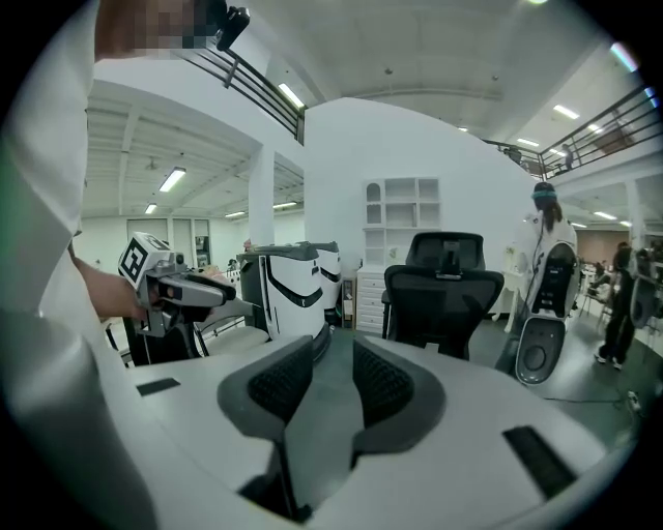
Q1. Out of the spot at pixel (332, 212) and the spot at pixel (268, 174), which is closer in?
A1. The spot at pixel (268, 174)

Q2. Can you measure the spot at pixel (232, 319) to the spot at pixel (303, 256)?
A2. 0.98m

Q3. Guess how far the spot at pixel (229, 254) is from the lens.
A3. 5.93m

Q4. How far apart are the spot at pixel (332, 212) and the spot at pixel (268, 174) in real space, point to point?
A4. 1.06m

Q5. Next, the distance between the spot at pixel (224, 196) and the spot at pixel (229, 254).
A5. 2.79m

